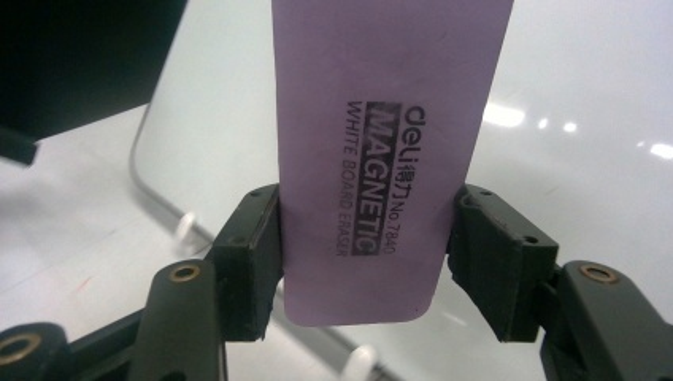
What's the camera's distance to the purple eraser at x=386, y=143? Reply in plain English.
Along the camera's viewing axis, the purple eraser at x=386, y=143 is 81 millimetres out.
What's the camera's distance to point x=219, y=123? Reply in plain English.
Along the camera's viewing axis, point x=219, y=123 is 271 millimetres out.
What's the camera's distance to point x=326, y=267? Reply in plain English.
Along the camera's viewing axis, point x=326, y=267 is 98 millimetres out.
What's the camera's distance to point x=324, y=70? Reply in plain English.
Along the camera's viewing axis, point x=324, y=70 is 74 millimetres out.
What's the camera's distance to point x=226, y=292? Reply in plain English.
Along the camera's viewing axis, point x=226, y=292 is 71 millimetres out.
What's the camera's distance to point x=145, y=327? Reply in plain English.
Along the camera's viewing axis, point x=145, y=327 is 53 millimetres out.
